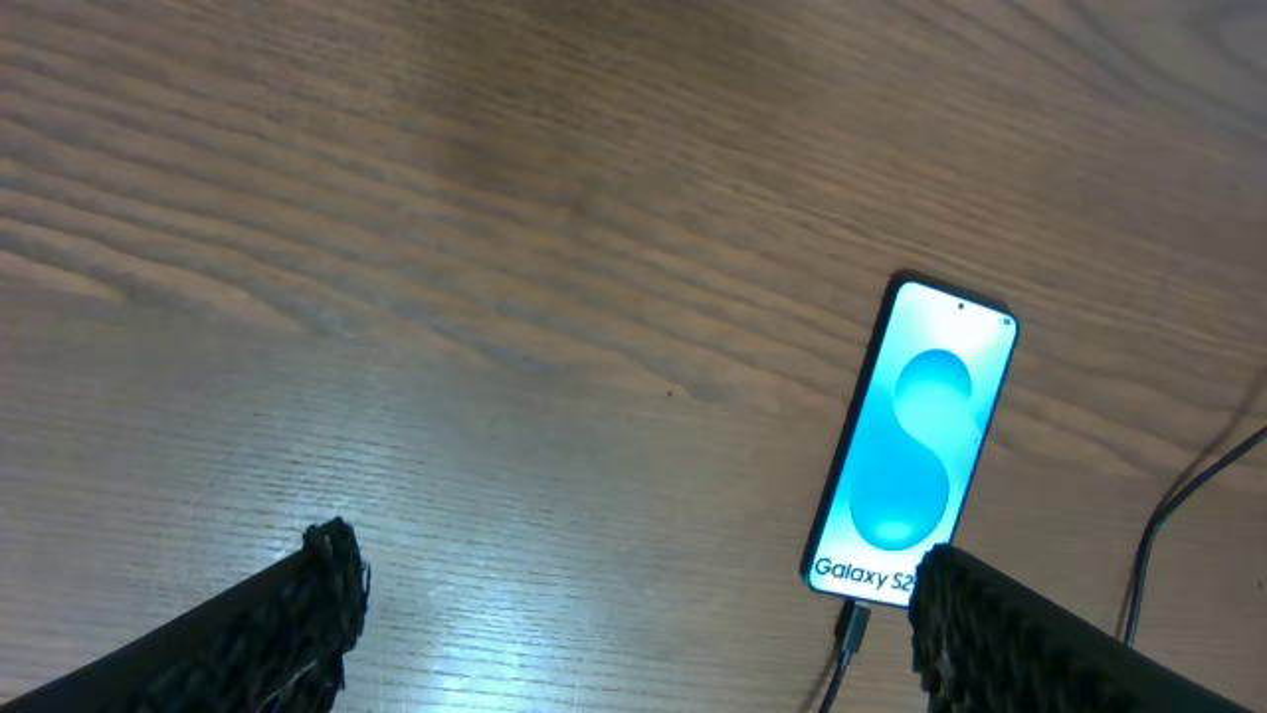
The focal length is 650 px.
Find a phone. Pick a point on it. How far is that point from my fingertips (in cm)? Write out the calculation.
Where the fingertips would meet: at (630, 585), depth ≈ 9.5 cm
Phone: at (947, 329), depth ≈ 31.0 cm
Ahead = object depth − fingertip depth = 31.0 − 9.5 = 21.5 cm
Right of the fingertips ≈ 15.1 cm
Down from the fingertips ≈ -4.7 cm
Total distance = √(ahead² + right² + down²) = √(21.5² + 15.1² + (-4.7)²) = 26.7 cm
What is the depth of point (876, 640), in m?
0.33
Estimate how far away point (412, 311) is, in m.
0.26
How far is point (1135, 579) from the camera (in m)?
0.37
